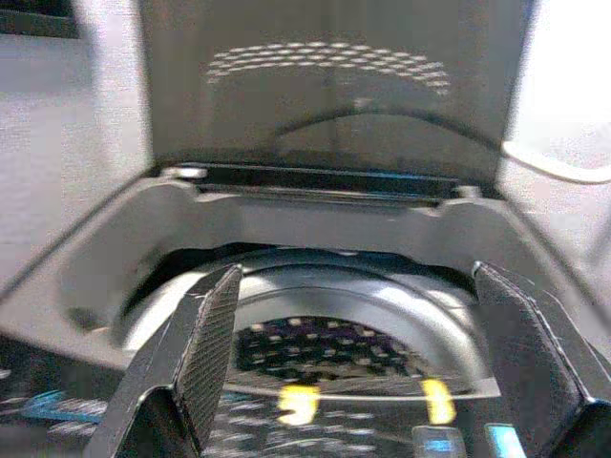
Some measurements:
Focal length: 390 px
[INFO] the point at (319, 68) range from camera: 44.2 cm.
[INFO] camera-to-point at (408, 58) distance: 42.9 cm.
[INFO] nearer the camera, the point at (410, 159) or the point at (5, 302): The point at (5, 302).
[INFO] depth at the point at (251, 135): 48.1 cm.
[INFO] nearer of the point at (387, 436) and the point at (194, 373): The point at (194, 373).
